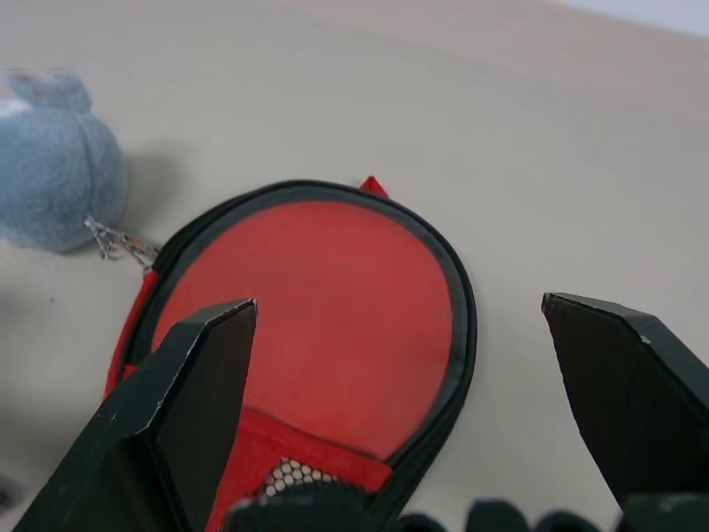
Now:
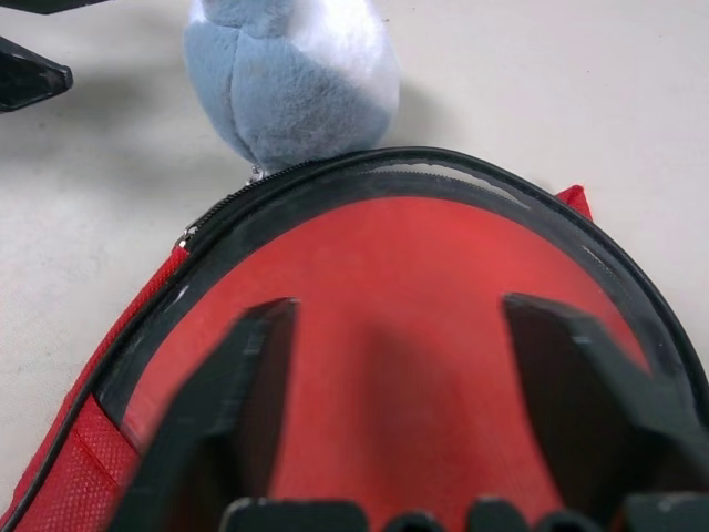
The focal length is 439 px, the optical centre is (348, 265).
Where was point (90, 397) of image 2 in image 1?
moved
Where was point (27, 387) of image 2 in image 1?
out of view
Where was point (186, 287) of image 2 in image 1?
moved
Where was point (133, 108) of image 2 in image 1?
out of view
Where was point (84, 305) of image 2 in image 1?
out of view
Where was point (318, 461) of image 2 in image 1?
out of view
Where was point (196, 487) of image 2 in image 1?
on the gripper
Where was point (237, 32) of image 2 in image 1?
out of view
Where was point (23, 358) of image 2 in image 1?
out of view
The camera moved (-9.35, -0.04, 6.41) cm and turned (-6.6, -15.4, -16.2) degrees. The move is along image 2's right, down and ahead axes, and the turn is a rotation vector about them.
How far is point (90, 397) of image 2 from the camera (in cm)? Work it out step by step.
In image 1: it moved, so can't triangulate
Depth by eye: about 12.3 cm
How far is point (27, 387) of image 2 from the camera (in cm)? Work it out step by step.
In image 1: out of view, so can't triangulate
Depth by eye: about 14.8 cm
